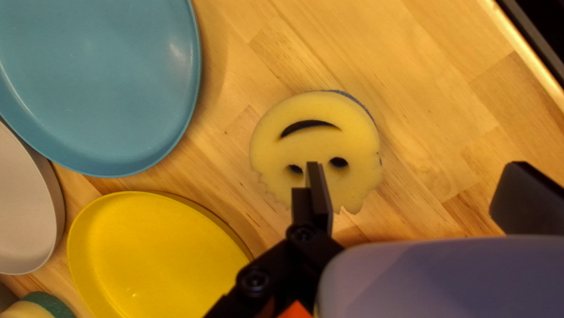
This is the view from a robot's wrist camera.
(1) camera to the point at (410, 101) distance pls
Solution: The point at (410, 101) sits about 0.242 metres away.
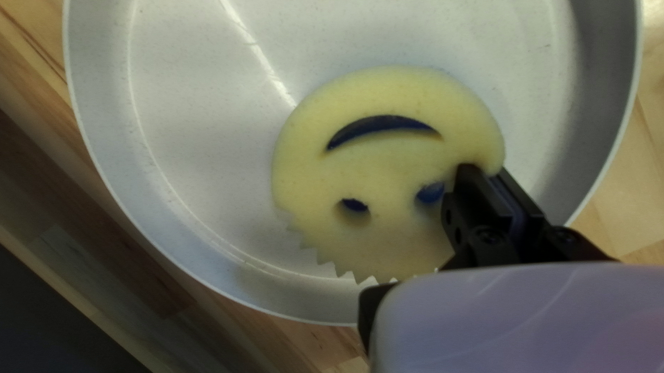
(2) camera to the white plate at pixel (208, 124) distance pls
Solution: The white plate at pixel (208, 124) sits about 0.195 metres away.
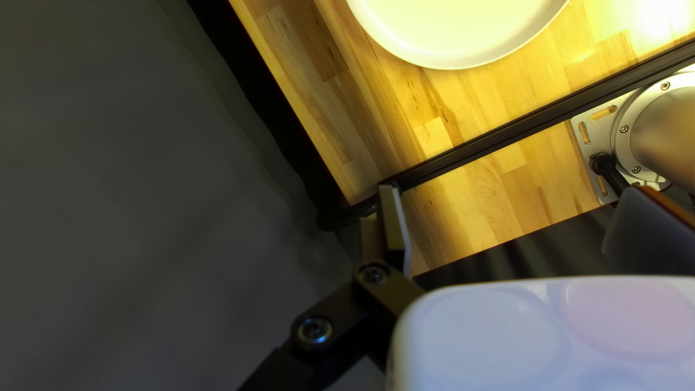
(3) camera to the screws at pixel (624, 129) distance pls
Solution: The screws at pixel (624, 129) sits about 0.434 metres away.
